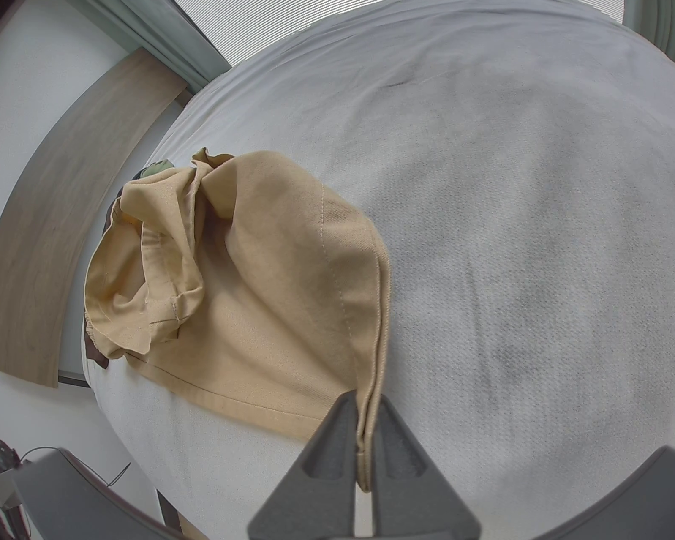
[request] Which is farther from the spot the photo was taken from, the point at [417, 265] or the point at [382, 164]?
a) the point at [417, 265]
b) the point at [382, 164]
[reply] b)
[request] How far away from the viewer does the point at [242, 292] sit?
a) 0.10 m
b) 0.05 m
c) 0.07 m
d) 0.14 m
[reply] d)
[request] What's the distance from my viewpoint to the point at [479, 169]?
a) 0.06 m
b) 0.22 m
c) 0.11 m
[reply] c)
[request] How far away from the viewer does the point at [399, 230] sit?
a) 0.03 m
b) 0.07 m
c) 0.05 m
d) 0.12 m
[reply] d)
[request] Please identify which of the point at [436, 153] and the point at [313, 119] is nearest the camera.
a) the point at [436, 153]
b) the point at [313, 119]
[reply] a)
